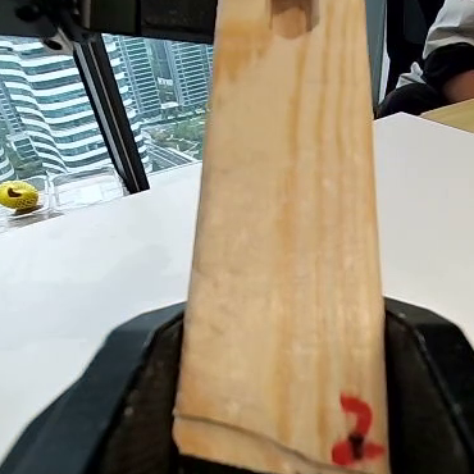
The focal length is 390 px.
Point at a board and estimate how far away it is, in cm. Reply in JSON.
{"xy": [282, 393], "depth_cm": 7.1}
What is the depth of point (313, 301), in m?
0.076
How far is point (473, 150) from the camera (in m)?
0.460
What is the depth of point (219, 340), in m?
0.074
